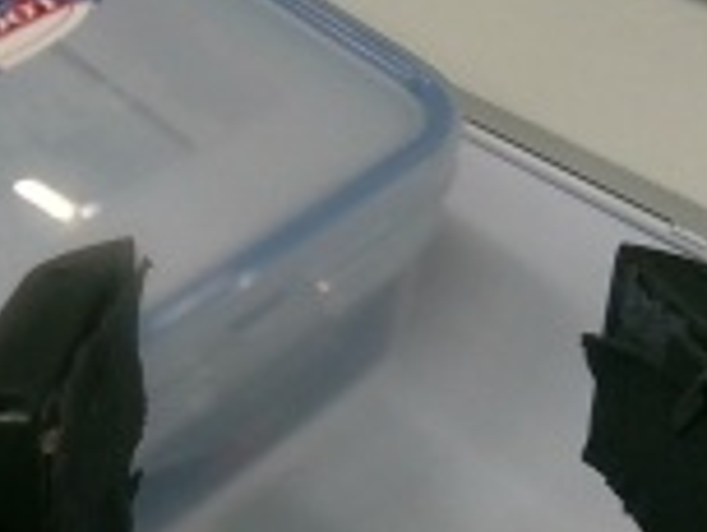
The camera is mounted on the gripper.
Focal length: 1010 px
### which one closer to camera, pixel [284, 432] or pixel [302, 154]?
1) pixel [284, 432] 2) pixel [302, 154]
2

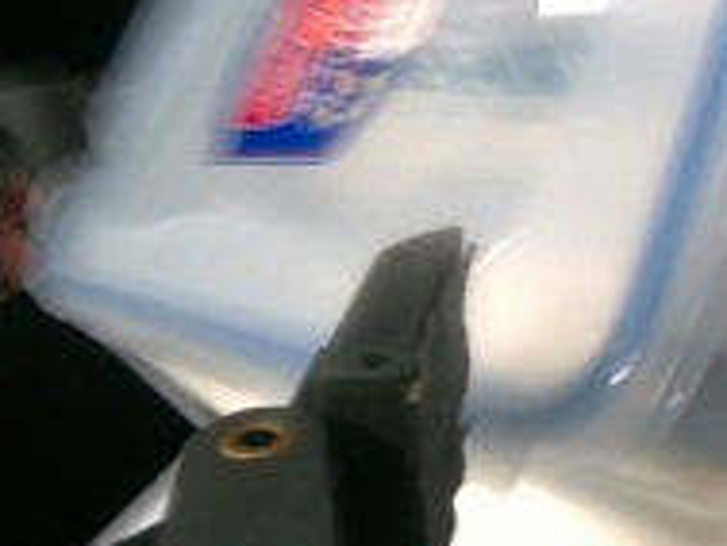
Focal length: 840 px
### which one closer to camera, pixel [32, 105] or pixel [236, 524]?
1) pixel [236, 524] 2) pixel [32, 105]
1

